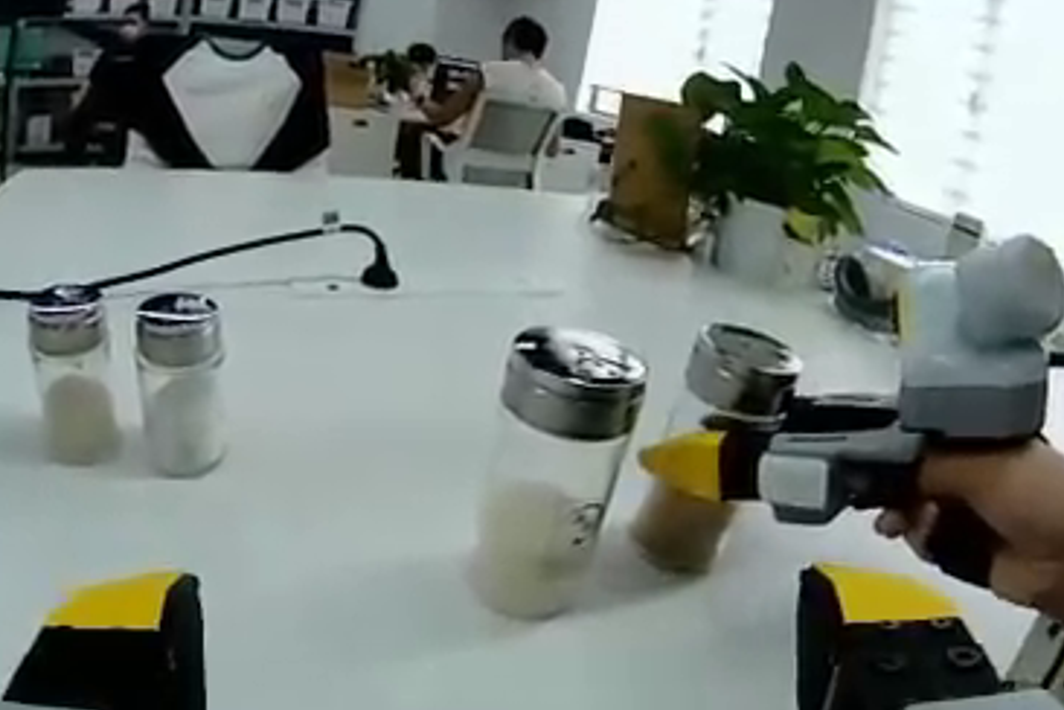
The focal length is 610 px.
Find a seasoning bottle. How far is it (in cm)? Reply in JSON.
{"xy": [574, 391], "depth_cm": 20.7}
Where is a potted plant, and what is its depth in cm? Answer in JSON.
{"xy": [780, 164], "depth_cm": 86.3}
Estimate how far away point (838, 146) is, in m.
0.811
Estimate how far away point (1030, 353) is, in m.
0.155
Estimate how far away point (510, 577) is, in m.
0.239
